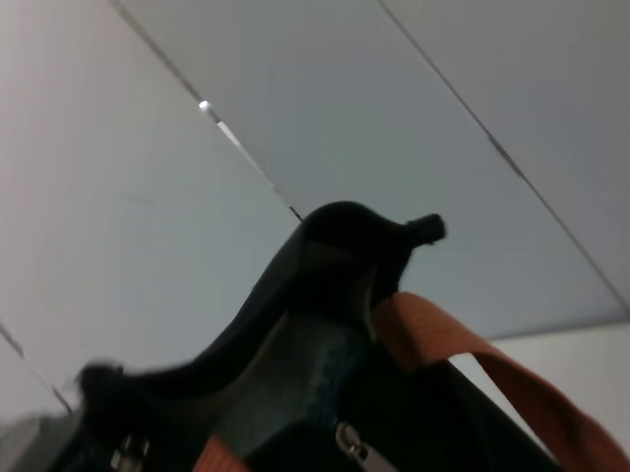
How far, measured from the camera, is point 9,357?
699 millimetres

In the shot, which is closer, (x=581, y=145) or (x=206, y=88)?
(x=581, y=145)

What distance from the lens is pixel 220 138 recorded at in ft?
2.78

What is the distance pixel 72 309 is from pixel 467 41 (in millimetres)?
549

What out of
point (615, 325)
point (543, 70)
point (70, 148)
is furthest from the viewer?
point (70, 148)

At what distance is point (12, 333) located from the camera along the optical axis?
70.6 cm

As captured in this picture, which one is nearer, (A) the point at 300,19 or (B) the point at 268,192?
(A) the point at 300,19

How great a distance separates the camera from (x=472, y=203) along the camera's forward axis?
602 millimetres

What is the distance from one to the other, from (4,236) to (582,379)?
659 millimetres

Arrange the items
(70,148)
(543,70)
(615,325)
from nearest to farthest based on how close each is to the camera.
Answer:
(543,70) < (615,325) < (70,148)

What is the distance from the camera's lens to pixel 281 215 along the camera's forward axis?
33.55 inches

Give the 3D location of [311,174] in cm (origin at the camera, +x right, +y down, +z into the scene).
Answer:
(-1.3, -8.0, 75.5)

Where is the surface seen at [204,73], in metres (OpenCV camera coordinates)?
(-0.153, -0.214, 0.781)

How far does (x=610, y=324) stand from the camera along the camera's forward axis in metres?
0.58

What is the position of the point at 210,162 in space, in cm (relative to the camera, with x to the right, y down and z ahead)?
(-15.6, -10.5, 83.5)

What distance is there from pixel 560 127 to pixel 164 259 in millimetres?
515

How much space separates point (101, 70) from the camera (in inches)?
31.97

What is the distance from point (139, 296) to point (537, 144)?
51.5 cm

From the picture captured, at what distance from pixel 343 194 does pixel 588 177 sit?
0.31 meters

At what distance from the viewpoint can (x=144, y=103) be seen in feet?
2.70

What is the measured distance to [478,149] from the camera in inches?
21.96

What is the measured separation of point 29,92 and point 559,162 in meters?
0.65

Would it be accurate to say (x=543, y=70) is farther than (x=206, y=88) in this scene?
No
